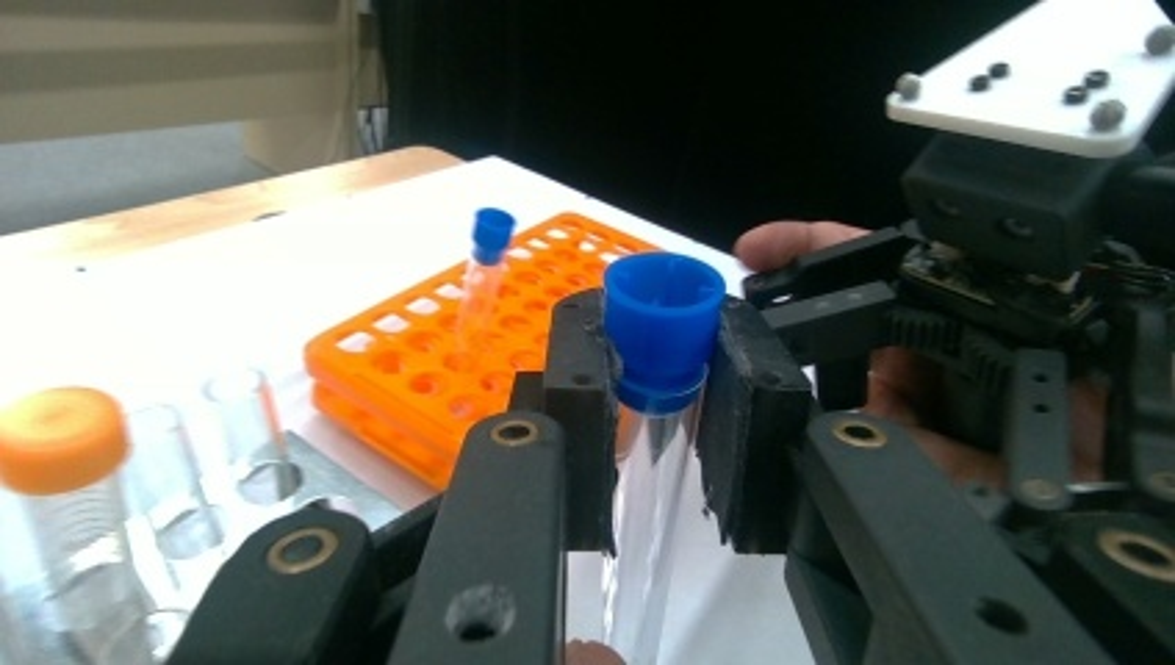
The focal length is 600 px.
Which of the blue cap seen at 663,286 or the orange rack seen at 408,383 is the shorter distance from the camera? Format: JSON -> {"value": "blue cap"}
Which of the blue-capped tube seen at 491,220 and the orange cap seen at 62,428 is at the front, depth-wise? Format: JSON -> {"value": "orange cap"}
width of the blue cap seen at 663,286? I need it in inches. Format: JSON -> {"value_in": 0.7}
